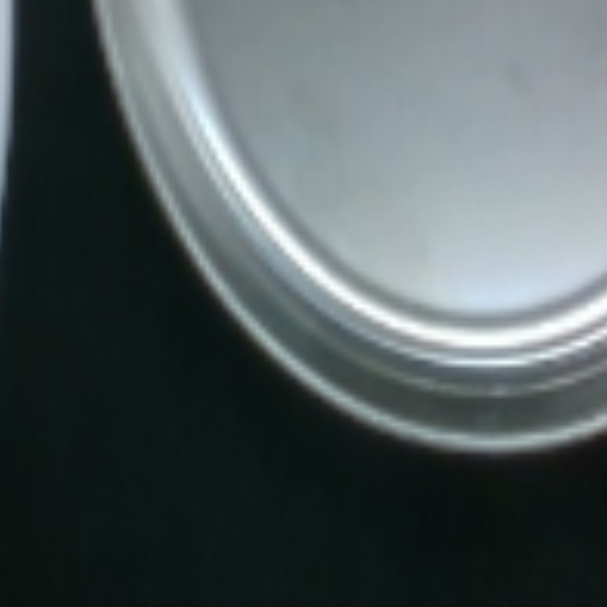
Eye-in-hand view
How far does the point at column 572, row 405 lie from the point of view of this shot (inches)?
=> 13 inches
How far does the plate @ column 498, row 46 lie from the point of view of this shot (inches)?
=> 13 inches
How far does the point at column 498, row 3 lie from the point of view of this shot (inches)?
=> 13 inches
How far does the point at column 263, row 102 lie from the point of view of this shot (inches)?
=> 13 inches
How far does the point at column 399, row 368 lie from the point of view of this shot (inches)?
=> 13 inches
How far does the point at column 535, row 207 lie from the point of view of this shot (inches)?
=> 13 inches
